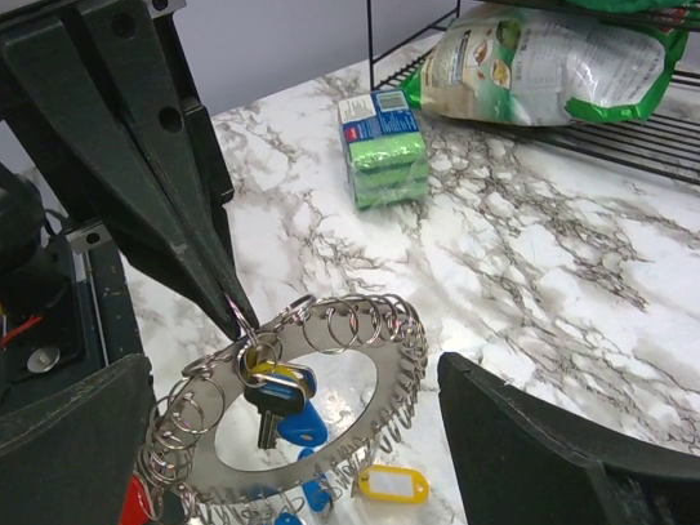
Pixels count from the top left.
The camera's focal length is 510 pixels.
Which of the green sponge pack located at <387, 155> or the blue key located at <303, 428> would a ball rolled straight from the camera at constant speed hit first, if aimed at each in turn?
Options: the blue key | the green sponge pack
the blue key
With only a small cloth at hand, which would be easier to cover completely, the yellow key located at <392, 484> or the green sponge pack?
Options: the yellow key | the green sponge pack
the yellow key
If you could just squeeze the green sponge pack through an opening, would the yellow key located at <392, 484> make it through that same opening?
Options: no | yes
yes
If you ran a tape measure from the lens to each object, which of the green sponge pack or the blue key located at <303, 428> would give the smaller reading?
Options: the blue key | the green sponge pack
the blue key
